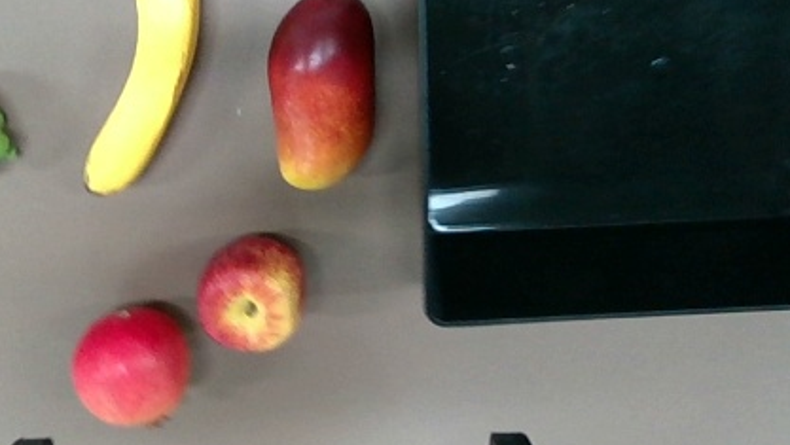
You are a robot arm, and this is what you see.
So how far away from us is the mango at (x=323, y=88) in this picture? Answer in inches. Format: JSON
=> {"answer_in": 16}
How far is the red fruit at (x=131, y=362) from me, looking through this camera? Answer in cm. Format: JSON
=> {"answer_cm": 47}
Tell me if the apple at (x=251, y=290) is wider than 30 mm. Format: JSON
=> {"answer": true}
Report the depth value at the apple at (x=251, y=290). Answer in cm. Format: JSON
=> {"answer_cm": 46}
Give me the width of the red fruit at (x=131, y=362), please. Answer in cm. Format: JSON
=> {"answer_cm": 8}
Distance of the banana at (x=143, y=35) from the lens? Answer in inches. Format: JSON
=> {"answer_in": 17}
